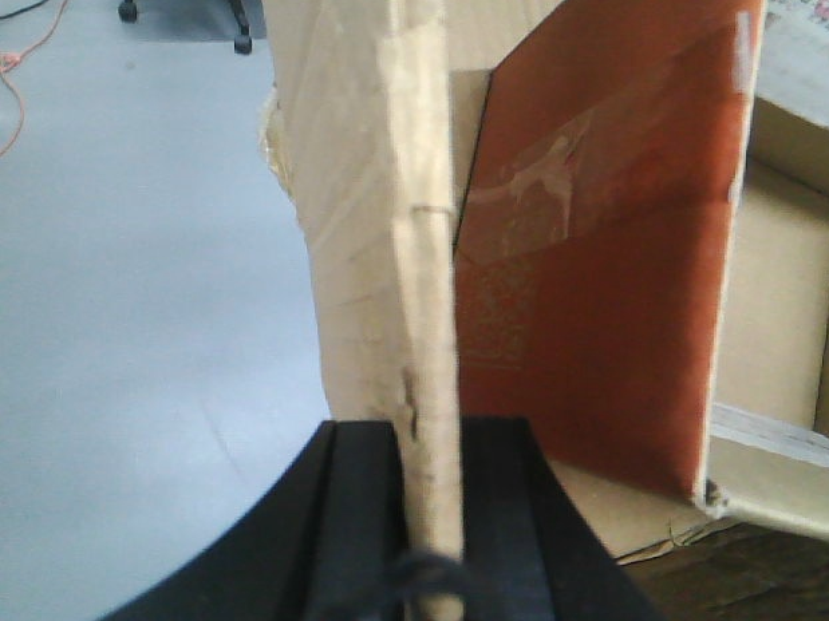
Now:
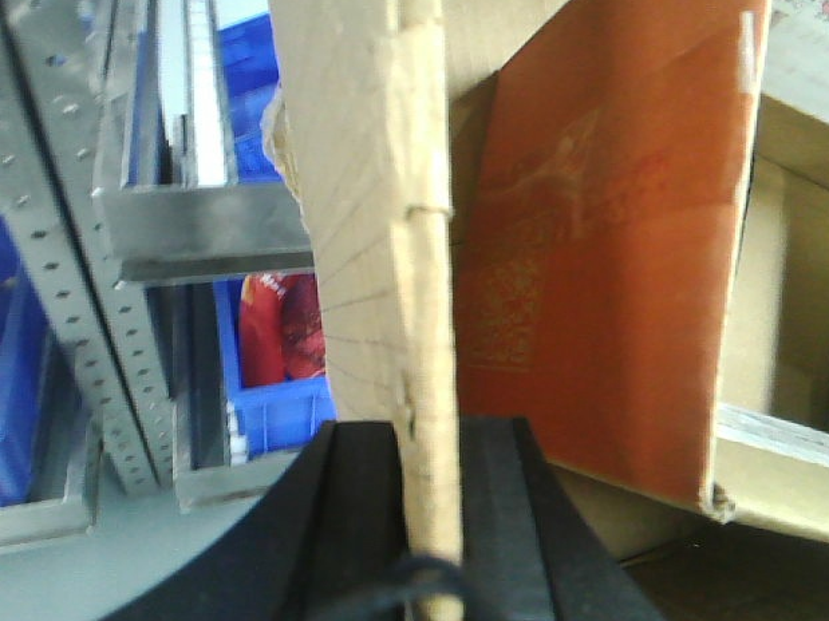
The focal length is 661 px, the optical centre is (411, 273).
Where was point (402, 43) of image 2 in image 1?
[405, 43]
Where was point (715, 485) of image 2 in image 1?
[708, 481]
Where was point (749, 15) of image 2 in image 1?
[744, 15]
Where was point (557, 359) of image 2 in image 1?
[553, 357]
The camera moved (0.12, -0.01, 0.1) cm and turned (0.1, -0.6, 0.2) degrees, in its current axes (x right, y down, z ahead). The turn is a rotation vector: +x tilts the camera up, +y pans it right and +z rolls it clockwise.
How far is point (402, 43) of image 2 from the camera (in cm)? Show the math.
In image 1: (405, 43)
Lens distortion: small
Corrected for the turn = (405, 43) rotated by (-0.1, 0.6, -0.2) degrees = (411, 44)
Disparity in x = 411 - 402 = 9 px, too small to triangulate
Depth by eye ≈ 7.9 cm
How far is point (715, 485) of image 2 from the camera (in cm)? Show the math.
In image 1: (708, 481)
Lens distortion: small
Corrected for the turn = (708, 481) rotated by (-0.1, 0.6, -0.2) degrees = (717, 482)
Disparity in y = 482 - 485 = -3 px, too small to triangulate
Depth by eye ≈ 14.0 cm
